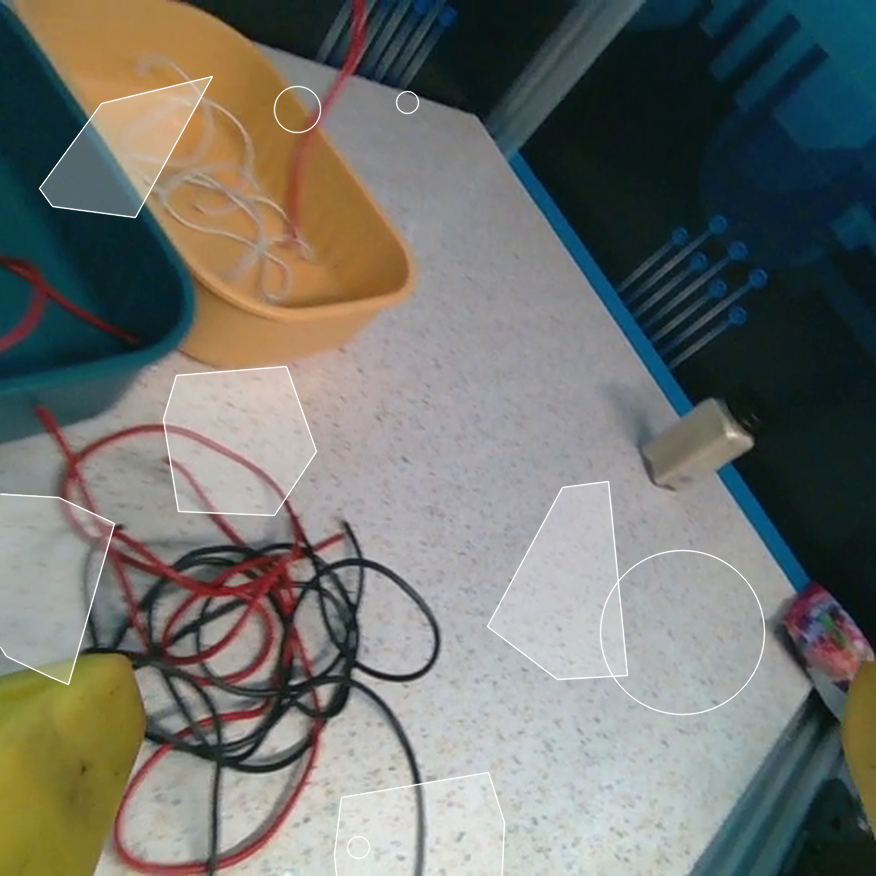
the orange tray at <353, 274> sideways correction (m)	left by 0.09
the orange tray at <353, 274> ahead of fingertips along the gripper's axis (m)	0.40
